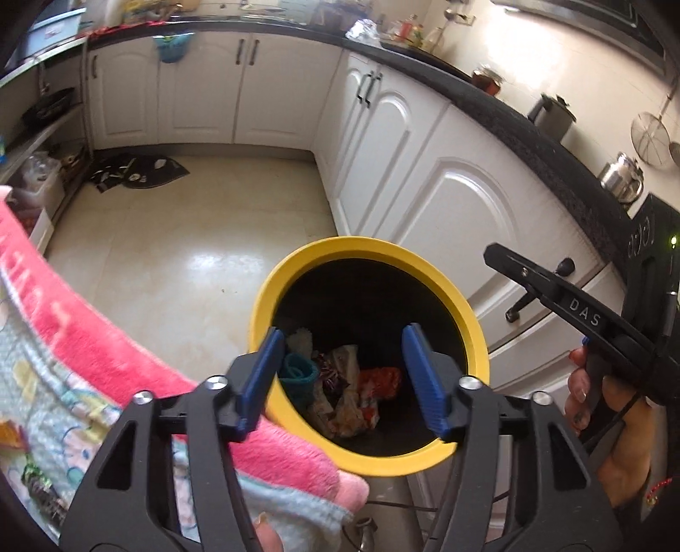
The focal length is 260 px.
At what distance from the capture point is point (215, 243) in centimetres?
87.5

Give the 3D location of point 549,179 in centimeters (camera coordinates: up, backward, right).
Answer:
(11.1, -23.0, 25.7)

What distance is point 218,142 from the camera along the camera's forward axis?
1111 millimetres

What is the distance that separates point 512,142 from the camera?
0.892ft

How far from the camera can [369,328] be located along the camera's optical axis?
0.421 meters

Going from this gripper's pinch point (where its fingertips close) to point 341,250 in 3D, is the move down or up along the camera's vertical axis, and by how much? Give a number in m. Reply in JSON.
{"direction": "up", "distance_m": 0.057}

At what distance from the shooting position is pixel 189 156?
1.120 m

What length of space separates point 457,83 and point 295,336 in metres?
0.495

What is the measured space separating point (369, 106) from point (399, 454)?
33.60 inches

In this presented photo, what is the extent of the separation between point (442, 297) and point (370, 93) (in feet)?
2.294

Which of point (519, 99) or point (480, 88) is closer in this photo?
point (480, 88)

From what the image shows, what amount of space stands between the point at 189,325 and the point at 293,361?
0.509 metres

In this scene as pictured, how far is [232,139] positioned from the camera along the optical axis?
1.123 m

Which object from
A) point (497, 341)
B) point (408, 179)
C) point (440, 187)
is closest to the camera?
point (497, 341)

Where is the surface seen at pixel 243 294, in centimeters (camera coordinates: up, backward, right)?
(-8.0, -78.9, -30.5)

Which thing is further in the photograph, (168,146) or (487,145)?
(168,146)

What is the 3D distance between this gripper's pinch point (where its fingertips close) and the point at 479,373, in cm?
21.9

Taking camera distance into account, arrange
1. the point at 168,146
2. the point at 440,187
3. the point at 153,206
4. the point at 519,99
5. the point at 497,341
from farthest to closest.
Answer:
1. the point at 168,146
2. the point at 153,206
3. the point at 519,99
4. the point at 440,187
5. the point at 497,341

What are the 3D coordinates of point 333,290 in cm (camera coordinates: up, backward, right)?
(-2.8, -35.4, -0.9)

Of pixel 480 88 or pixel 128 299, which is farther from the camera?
pixel 128 299

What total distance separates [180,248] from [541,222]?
99.0cm

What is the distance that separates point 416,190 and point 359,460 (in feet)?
1.614

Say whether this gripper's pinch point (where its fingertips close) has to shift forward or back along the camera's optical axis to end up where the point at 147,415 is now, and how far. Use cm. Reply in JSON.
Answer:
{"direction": "back", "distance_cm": 7.6}

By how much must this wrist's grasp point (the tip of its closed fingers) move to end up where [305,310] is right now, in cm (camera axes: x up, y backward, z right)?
(-2.1, -22.8, -4.7)

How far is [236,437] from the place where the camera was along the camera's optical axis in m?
0.062

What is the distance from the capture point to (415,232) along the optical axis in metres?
0.523

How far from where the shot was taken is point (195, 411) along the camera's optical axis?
0.197ft
